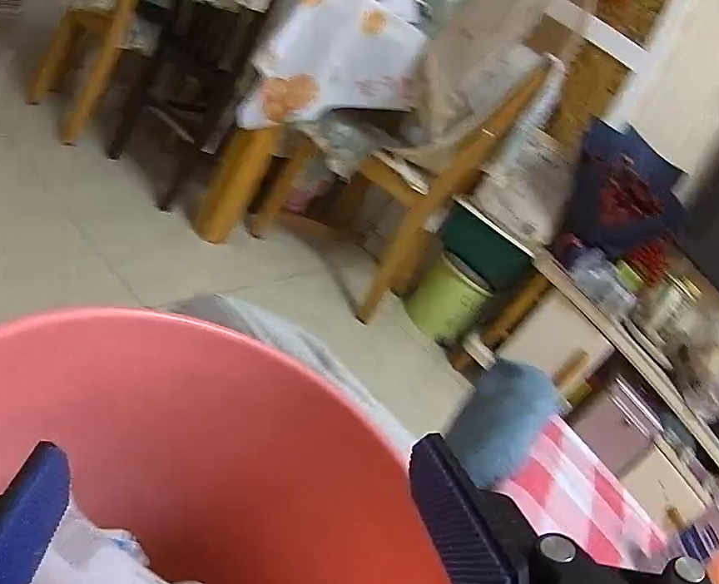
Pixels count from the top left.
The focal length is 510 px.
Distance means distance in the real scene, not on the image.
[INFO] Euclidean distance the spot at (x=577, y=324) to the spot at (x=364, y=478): 1.34 metres
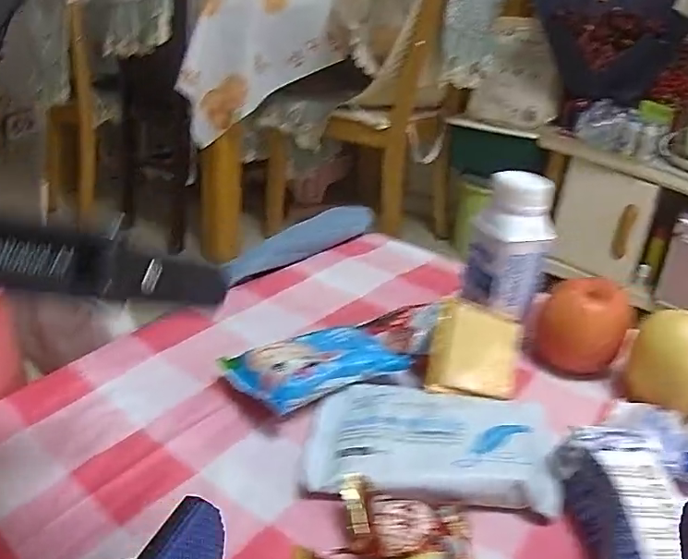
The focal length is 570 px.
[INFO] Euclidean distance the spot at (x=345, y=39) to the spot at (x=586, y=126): 0.66 metres
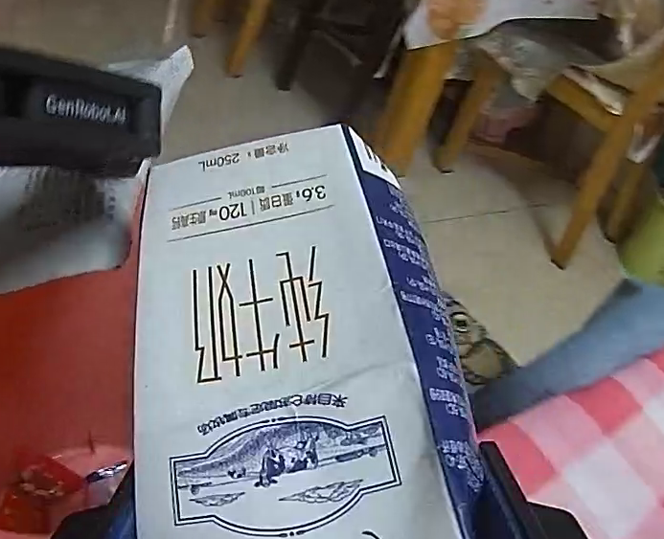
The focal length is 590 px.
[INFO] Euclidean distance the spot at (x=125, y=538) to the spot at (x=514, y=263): 1.35 metres
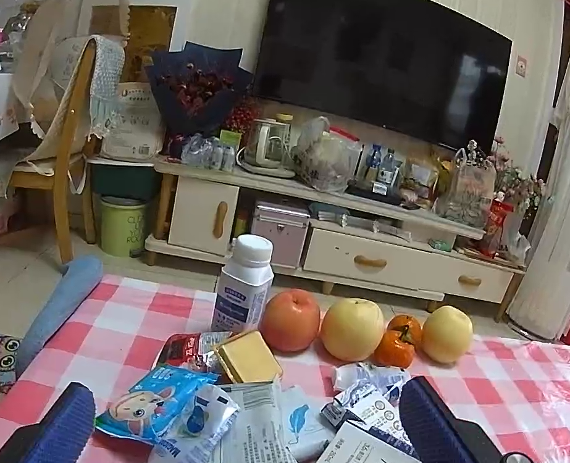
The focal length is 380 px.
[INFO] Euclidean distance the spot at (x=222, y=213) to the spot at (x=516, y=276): 1.50 metres
